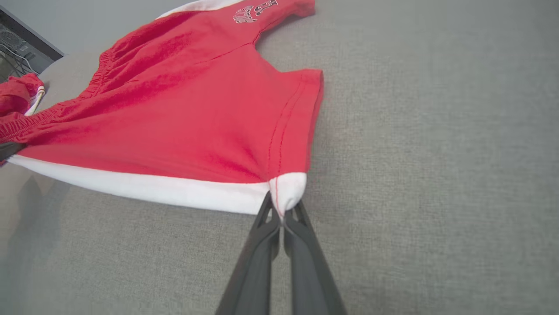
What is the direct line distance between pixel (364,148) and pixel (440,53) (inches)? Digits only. 4.9
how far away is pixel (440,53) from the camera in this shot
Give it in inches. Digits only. 7.6
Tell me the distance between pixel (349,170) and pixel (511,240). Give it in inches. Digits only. 4.2
